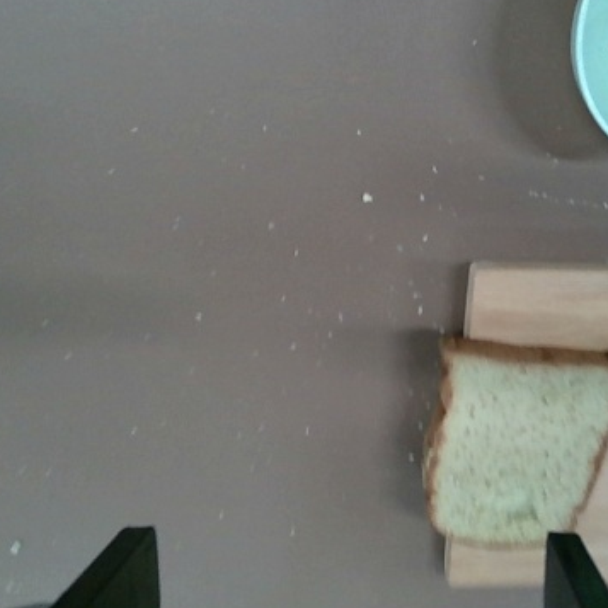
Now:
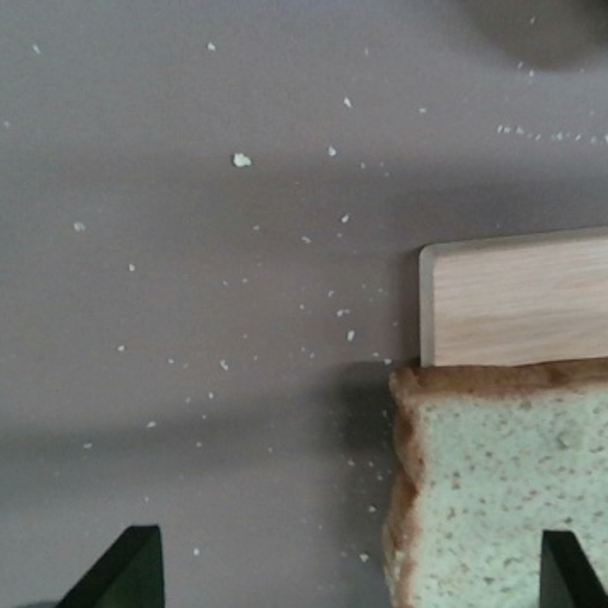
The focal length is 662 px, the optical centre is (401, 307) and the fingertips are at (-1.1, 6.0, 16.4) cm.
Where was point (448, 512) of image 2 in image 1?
[465, 431]
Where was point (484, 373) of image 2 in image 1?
[499, 346]
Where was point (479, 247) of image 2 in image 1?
[507, 266]
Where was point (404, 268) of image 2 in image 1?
[459, 273]
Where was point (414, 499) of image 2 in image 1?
[444, 418]
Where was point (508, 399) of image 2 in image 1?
[511, 365]
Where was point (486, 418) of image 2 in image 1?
[495, 374]
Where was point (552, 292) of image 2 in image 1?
[554, 301]
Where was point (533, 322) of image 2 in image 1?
[539, 320]
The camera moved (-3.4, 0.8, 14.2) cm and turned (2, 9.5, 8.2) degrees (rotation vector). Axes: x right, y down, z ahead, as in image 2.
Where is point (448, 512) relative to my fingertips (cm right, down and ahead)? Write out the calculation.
In image 1: (465, 431)
Lens distortion: small
Without the rotation = (465, 431) rotated by (-2, -9.5, -8.2) degrees = (374, 452)
Parallax in x = 374 - 448 = -74 px
Pixels from centre = 374 - 401 = -27 px
Depth = (focal length × move right - pixels from centre × move ahead) / parallax = (662 × (-3.4) - (-27) × 14.2) / (-74) = (-2250.8 - (-383.4)) / (-74) = -1867.4 / (-74) = 25.2 cm
Right of the camera = (x - centre x) × depth / focal length = (448 - 401) × 25.2 / 662 = 1.8 cm
Down from the camera = (y - centre y) × depth / focal length = (512 - 307) × 25.2 / 662 = 7.8 cm
Offset = (right, down, depth) - fingertips = (1.8, 7.8, 25.2) - (-1.1, 6.0, 16.4) = (2.9, 1.8, 8.8) cm
Between the fingers? no
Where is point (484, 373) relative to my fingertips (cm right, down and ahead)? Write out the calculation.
In image 1: (499, 346)
Lens distortion: small
Without the rotation = (499, 346) rotated by (-2, -9.5, -8.2) degrees = (395, 362)
Parallax in x = 395 - 484 = -89 px
Pixels from centre = 395 - 401 = -6 px
Depth = (focal length × move right - pixels from centre × move ahead) / parallax = (662 × (-3.4) - (-6) × 14.2) / (-89) = (-2250.8 - (-85.2)) / (-89) = -2165.6 / (-89) = 24.3 cm
Right of the camera = (x - centre x) × depth / focal length = (484 - 401) × 24.3 / 662 = 3.0 cm
Down from the camera = (y - centre y) × depth / focal length = (373 - 307) × 24.3 / 662 = 2.4 cm
Offset = (right, down, depth) - fingertips = (3.0, 2.4, 24.3) - (-1.1, 6.0, 16.4) = (4.1, -3.6, 7.9) cm
Between the fingers? no
